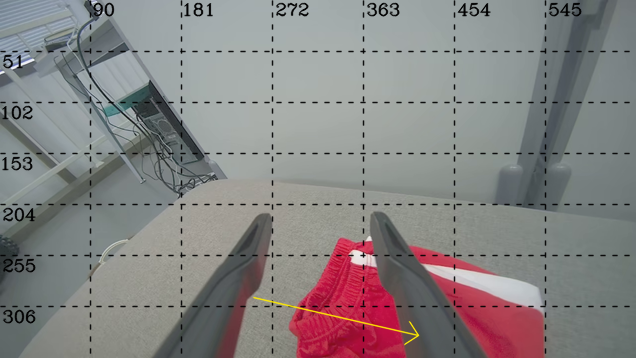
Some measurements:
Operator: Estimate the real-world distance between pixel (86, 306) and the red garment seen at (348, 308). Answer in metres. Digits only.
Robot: 0.437
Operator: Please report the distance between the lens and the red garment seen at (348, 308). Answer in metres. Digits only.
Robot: 0.177
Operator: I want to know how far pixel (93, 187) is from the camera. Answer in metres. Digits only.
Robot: 1.743
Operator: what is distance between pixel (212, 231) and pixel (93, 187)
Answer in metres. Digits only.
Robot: 1.998
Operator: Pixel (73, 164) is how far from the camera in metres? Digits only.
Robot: 1.673
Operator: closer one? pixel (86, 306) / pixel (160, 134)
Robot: pixel (86, 306)
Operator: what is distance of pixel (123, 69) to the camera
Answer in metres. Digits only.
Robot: 1.734
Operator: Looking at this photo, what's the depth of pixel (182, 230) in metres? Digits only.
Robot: 0.430
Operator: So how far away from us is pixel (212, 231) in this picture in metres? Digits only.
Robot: 0.392
